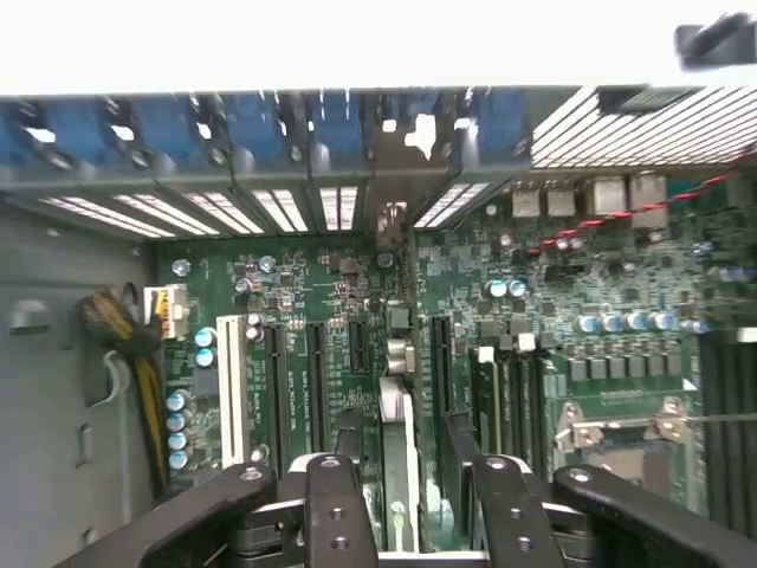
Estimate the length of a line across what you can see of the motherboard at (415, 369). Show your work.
Real size ≈ 27.5 cm
Edge pixels: (166, 383), (700, 354)
Size in the image = √((700 − 166)² + (383 − 354)²) = 535 px
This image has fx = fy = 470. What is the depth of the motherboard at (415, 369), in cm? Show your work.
Depth = focal length × real size / size in the image = 470 × 27.5 / 535 = 24.2 cm
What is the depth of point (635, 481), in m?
0.24
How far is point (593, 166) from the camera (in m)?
0.20
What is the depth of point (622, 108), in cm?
10.9
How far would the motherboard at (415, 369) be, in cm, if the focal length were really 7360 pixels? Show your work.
Depth = focal length × real size / size in the image = 7360 × 27.5 / 535 = 378.3 cm
